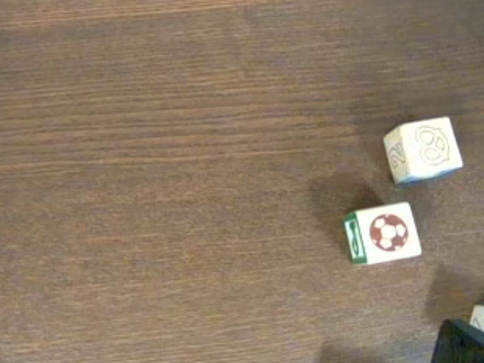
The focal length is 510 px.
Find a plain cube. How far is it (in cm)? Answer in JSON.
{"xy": [422, 146], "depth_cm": 29.0}
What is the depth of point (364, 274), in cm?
30.6
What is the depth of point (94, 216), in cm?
31.9
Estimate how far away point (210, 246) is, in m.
0.313
